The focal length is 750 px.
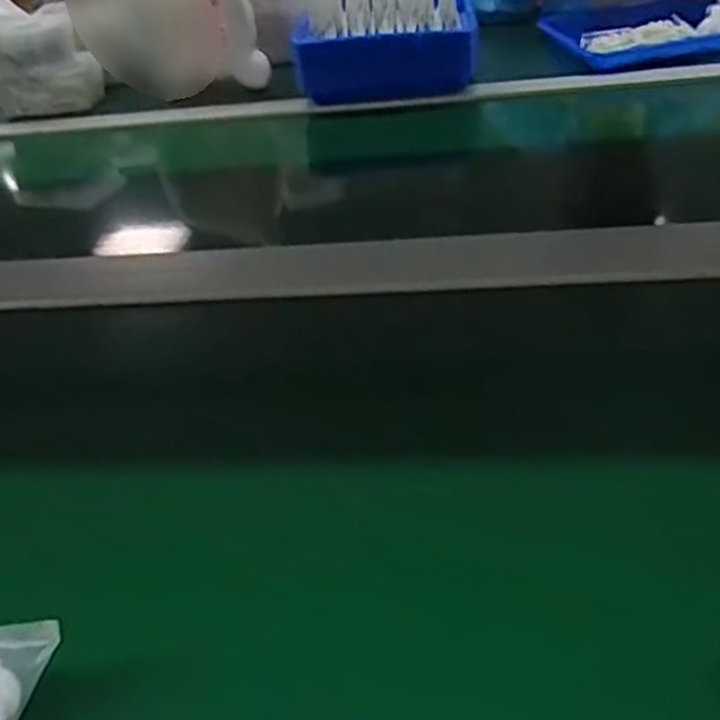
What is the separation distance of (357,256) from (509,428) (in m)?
0.24

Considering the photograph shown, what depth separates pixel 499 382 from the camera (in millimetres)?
783

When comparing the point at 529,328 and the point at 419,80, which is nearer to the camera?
the point at 529,328

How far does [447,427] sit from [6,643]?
52.9 centimetres

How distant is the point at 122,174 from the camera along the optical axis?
124.3 centimetres

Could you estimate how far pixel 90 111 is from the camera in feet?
3.79

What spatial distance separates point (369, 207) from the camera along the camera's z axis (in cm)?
120.0

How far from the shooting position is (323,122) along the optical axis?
3.551ft

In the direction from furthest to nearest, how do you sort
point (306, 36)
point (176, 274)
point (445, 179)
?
point (445, 179), point (306, 36), point (176, 274)

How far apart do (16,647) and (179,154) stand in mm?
954

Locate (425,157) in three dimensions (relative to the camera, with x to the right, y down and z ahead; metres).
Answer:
(0.098, -0.303, 1.129)

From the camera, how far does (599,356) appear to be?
75.1 centimetres

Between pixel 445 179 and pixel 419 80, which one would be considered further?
pixel 445 179

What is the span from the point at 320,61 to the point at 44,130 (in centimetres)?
48.2

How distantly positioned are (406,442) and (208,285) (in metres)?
0.27

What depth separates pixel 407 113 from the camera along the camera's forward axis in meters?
1.07

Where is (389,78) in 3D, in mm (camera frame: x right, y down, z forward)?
(40, -383, 1026)

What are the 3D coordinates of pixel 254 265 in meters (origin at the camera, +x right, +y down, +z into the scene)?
(-0.106, -0.096, 0.761)

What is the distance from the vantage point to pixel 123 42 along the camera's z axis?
1.13 meters

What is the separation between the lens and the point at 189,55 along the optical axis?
1129mm

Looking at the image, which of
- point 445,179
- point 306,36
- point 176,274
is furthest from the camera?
point 445,179

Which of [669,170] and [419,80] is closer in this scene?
[419,80]

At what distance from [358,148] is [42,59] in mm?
461
